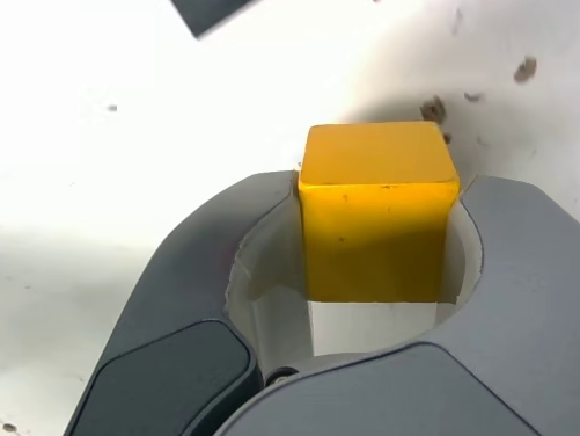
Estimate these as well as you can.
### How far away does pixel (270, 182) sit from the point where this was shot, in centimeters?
11.3 cm

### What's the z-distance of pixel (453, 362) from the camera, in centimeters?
6.0 cm

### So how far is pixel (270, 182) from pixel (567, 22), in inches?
5.8 in

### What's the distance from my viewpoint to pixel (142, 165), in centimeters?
22.7 cm

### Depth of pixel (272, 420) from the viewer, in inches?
2.2 in

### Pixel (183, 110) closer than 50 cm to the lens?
Yes

